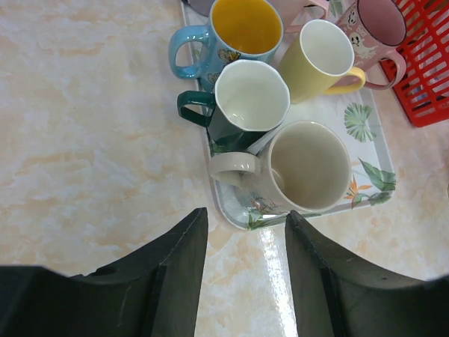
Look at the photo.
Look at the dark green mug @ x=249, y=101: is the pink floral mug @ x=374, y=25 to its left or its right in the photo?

right

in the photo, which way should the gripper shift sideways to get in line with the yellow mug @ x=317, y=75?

right

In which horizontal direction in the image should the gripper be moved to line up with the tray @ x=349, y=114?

right

